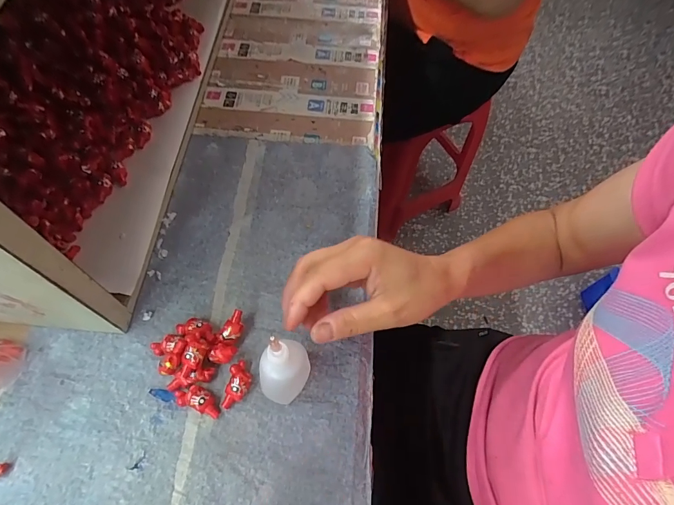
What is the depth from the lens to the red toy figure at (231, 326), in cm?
32.8
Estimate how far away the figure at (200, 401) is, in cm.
30.4
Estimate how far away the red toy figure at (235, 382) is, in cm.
30.9
